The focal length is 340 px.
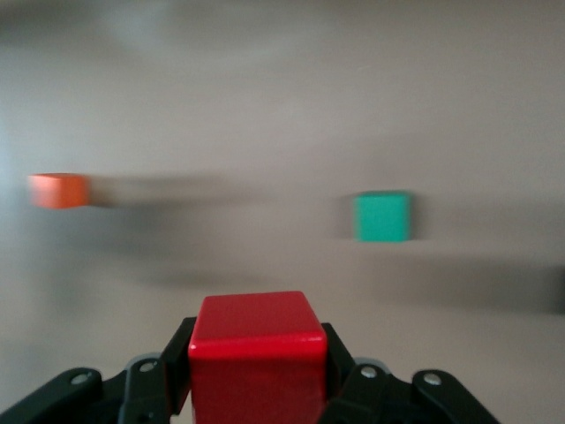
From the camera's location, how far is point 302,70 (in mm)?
408

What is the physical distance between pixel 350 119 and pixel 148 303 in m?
0.42

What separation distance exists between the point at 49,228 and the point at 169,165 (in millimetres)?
292

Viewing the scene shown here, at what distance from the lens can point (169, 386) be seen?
120mm

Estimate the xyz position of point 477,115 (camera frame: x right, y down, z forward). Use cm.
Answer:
(20.0, -10.2, 35.2)

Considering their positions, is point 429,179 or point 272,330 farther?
point 429,179

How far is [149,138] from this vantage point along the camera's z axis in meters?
0.50

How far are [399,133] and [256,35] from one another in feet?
0.70

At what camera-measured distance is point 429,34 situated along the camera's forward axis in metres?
0.36

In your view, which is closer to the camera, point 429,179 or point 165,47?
point 429,179

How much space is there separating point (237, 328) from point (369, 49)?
34.9 centimetres

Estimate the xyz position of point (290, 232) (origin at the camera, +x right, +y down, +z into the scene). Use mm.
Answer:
(7, 25, 444)

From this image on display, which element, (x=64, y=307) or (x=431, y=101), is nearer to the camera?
(x=431, y=101)

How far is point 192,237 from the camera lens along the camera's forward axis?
499 millimetres

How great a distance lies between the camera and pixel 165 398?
0.10 m

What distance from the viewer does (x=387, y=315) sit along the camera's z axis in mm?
417

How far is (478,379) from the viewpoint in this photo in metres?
0.39

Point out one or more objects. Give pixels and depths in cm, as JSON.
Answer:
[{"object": "block", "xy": [257, 358], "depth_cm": 13.5}]
